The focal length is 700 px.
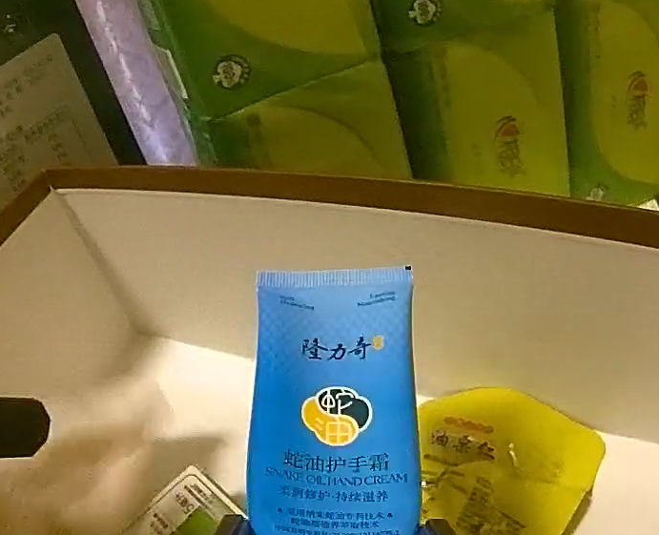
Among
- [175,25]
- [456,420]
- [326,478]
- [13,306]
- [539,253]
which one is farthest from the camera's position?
[13,306]

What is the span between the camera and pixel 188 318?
351 mm

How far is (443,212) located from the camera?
0.233 metres

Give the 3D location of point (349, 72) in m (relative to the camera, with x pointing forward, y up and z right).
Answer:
(0.281, 0.079, 0.008)

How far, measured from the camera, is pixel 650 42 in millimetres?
315

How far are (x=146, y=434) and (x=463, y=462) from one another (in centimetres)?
15.9

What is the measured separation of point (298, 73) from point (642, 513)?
0.216 metres

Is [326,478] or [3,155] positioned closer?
[326,478]

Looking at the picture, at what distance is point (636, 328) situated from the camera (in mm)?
227

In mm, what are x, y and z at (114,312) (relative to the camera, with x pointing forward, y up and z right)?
(367, -22, -114)

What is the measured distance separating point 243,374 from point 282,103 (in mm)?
137

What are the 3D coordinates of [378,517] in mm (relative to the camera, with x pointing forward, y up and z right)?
(138, -50, 10)

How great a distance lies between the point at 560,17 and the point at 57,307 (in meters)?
0.269

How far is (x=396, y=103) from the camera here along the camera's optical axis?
296 mm

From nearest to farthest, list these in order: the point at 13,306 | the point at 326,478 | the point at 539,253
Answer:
the point at 326,478 → the point at 539,253 → the point at 13,306

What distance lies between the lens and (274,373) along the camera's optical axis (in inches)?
6.53

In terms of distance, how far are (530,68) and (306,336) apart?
0.194 m

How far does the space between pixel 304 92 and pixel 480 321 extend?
11.3 centimetres

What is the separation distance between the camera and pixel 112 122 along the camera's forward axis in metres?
0.358

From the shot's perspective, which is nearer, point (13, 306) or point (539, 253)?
point (539, 253)

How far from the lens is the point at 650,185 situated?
0.371m

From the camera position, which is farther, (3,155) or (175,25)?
(3,155)

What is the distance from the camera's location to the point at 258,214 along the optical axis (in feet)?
0.893
